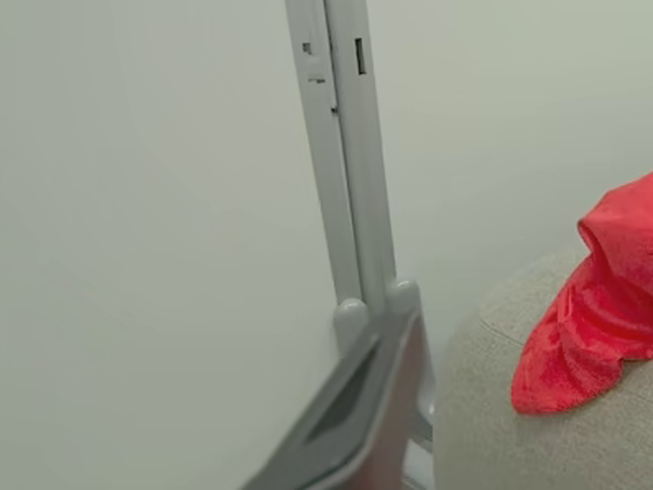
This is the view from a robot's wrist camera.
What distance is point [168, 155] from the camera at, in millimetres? approximately 743 millimetres
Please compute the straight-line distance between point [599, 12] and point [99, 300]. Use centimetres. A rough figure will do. approximately 66 centimetres
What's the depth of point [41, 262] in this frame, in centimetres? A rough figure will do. approximately 71 centimetres
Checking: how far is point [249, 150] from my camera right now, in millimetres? approximately 779 millimetres
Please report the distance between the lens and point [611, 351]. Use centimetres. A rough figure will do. approximately 48 centimetres
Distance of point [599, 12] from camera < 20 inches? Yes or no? no
